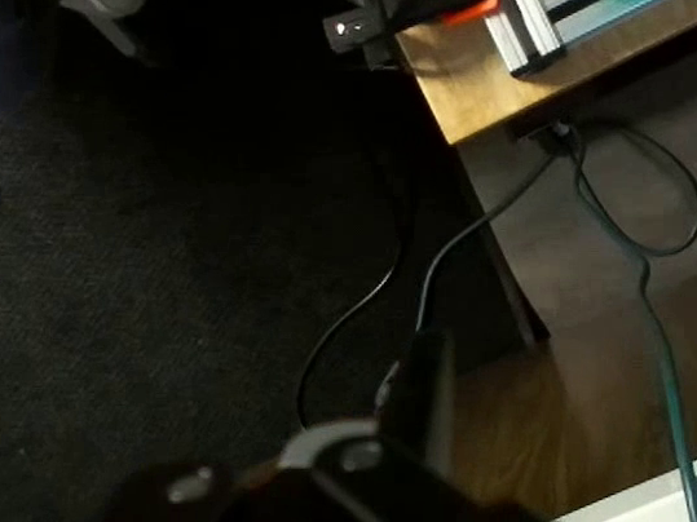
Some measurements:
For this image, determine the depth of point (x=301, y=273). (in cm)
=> about 142.8 centimeters
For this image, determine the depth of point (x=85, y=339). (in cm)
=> about 151.6 centimeters
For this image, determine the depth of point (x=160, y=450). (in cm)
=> about 151.4 centimeters
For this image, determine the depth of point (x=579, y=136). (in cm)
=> about 133.6 centimeters
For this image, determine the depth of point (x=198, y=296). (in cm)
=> about 146.7 centimeters
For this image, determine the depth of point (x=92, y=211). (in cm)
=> about 148.4 centimeters
